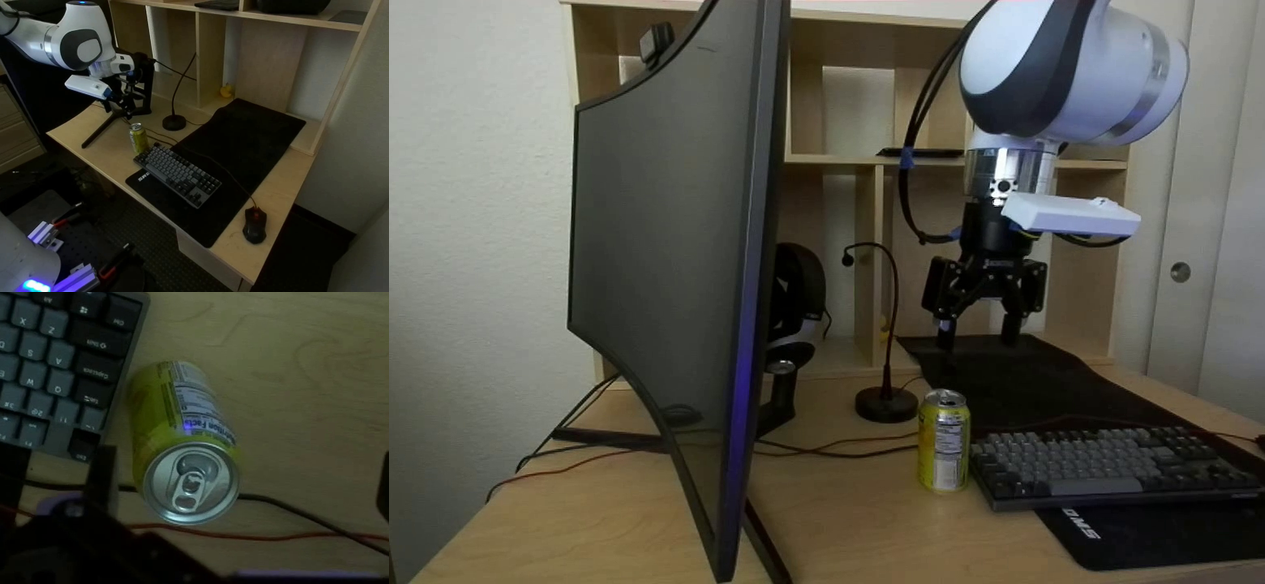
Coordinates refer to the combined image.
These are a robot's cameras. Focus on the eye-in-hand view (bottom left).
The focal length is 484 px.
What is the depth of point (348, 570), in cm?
46.7
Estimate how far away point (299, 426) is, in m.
0.40
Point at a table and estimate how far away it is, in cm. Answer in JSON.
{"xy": [301, 307], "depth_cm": 36.1}
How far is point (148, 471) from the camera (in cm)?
27.0
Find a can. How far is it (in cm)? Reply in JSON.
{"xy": [184, 434], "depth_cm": 26.9}
